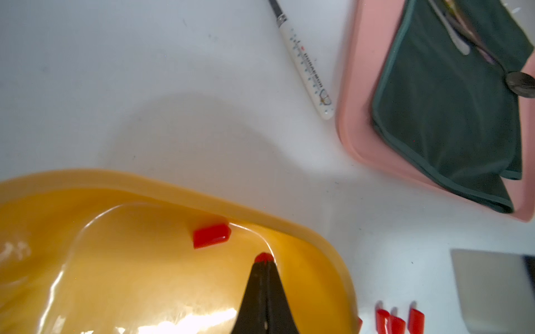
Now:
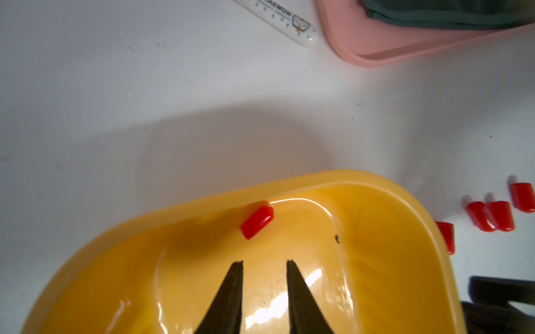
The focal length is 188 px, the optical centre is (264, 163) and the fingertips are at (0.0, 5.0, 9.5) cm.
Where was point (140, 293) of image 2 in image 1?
[49, 246]
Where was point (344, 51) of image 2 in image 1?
[346, 138]
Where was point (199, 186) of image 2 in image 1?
[174, 173]
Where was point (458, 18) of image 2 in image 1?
[424, 164]
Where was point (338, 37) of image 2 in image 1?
[346, 126]
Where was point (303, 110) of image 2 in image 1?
[294, 162]
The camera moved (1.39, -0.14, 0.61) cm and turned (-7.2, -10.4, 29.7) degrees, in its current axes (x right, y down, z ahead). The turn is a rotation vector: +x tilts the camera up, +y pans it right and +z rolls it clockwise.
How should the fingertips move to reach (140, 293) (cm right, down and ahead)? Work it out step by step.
Match in image 1: (49, 246)
Lens distortion: small, but non-square pixels can throw off triangulation
Estimated depth ~ 11.2 cm
Right of the camera ~ -7.4 cm
Down from the camera ~ 7.3 cm
From the fingertips = (right, down, depth) - fingertips = (-7.4, 7.3, 11.2) - (0.0, 5.0, 9.5) = (-7.4, 2.3, 1.7) cm
Between the fingers? no
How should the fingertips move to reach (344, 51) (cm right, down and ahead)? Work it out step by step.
Match in image 1: (346, 138)
Lens distortion: small
With the camera's turn undone = (346, 138) rotated by (7.2, 10.4, -29.7) degrees = (359, 58)
Parallax in x = 359 - 344 = 15 px
Pixels from centre = 359 - 264 = 95 px
Depth = (focal length * move right - pixels from centre * move ahead) / parallax = (188 * 1.39 - 95 * 0.61) / 15 = (261.32 - 57.95) / 15 = 203.37 / 15 = 13.6 cm
Right of the camera ~ 5.8 cm
Down from the camera ~ -7.7 cm
From the fingertips = (right, down, depth) - fingertips = (5.8, -7.7, 13.6) - (0.0, 5.0, 9.5) = (5.8, -12.7, 4.1) cm
Between the fingers? no
